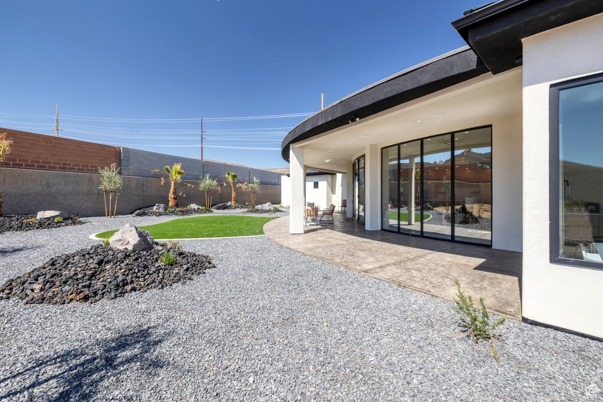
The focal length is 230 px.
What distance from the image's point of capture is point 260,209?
58.7 feet

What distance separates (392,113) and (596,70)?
2.72 m

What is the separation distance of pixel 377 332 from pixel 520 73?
3.85m

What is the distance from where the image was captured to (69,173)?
11711mm

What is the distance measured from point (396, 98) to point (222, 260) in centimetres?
472

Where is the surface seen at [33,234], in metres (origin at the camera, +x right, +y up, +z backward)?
(-8.82, -1.09, -7.49)

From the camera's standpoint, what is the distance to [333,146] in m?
8.64

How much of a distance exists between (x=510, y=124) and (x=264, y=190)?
2046cm

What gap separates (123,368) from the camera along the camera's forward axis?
1.82m

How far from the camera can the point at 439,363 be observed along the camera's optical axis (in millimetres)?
1896

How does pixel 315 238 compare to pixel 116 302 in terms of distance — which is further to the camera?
pixel 315 238

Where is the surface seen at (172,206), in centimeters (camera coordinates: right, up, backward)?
(-897, -39, -1584)

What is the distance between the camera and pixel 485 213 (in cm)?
598

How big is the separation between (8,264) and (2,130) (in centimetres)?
1032

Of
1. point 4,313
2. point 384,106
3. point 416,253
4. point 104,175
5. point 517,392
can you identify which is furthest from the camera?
point 104,175

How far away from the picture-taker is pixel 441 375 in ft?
5.76

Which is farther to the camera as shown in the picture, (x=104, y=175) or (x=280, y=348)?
(x=104, y=175)

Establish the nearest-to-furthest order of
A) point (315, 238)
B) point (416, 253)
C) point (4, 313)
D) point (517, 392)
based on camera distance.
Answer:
1. point (517, 392)
2. point (4, 313)
3. point (416, 253)
4. point (315, 238)

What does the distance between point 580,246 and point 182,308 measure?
14.7ft

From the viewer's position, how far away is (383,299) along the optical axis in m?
3.08

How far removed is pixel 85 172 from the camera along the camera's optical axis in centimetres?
1265

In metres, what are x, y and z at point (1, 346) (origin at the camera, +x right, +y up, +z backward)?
(-2.79, -1.36, -2.12)

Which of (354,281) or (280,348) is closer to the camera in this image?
(280,348)
